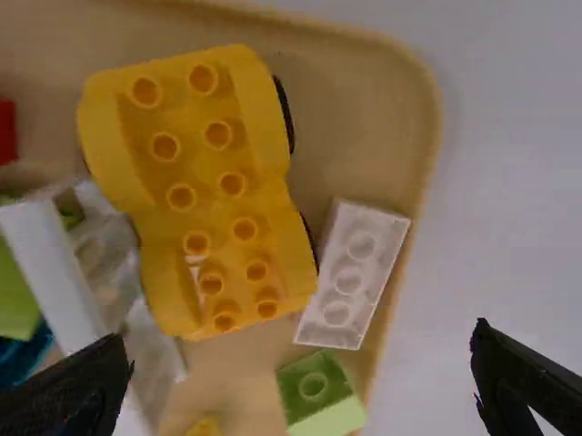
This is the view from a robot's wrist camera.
(1) Are the jaws nearer the tray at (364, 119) or the white block?
Solution: the white block
